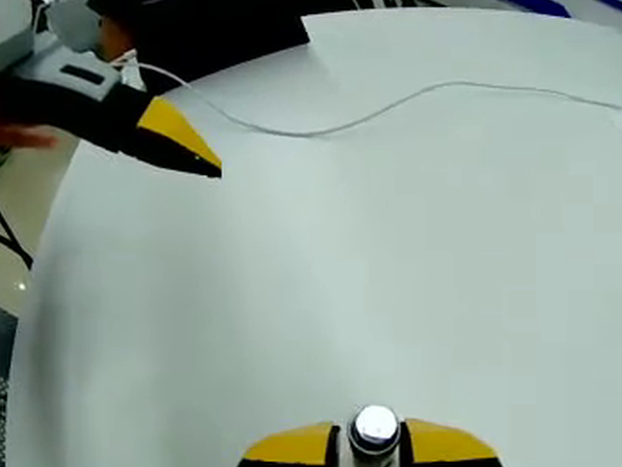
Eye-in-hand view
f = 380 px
Question: Quick one: pixel (211, 450) or the metal pin at (372, 430), which is farther out from the camera?
Answer: Pixel (211, 450).

Question: Compute the depth of pixel (242, 144) in camera coordinates. [centimetres]
Answer: About 30.5 cm.

Question: Looking at this photo, would you say pixel (231, 369) is nearer to the camera than pixel (521, 0)?
Answer: Yes.

Question: whats closer to the camera pixel (129, 458) or pixel (326, 88)
Answer: Pixel (129, 458).

Question: distance from camera to pixel (288, 326)? [centimetres]
Answer: About 18.4 cm.

Question: Distance between the metal pin at (372, 430) and pixel (242, 144) please
[centimetres]
Answer: About 25.7 cm.

Question: How far apart are pixel (129, 458) and pixel (231, 369) in real space, point to point? [centimetres]
Answer: About 7.1 cm.

